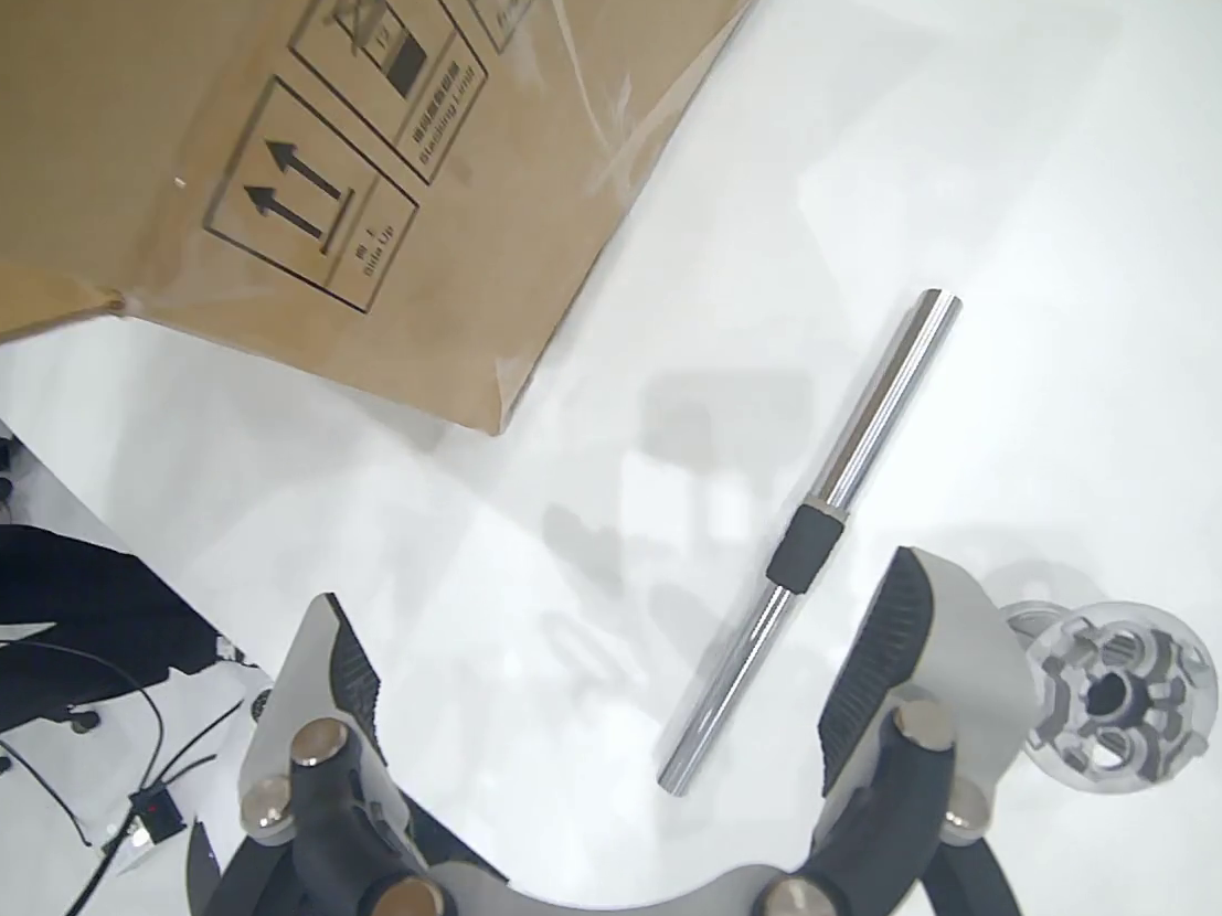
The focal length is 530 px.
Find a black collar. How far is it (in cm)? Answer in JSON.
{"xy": [808, 547], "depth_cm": 20.4}
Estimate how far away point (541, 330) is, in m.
0.232
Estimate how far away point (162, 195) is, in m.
0.095
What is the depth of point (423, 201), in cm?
14.3
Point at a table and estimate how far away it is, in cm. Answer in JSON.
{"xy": [1043, 148], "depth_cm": 18.4}
